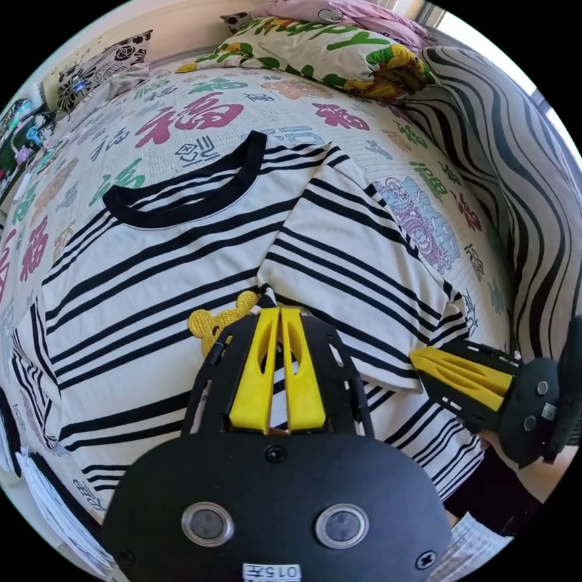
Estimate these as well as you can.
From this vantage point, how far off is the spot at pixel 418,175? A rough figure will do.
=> 29 cm
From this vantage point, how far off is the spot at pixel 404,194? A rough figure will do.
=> 25 cm
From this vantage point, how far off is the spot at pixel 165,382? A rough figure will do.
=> 13 cm
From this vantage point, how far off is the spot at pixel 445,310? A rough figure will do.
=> 20 cm
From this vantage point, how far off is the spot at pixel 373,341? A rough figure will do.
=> 18 cm
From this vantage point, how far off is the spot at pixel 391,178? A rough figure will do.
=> 26 cm
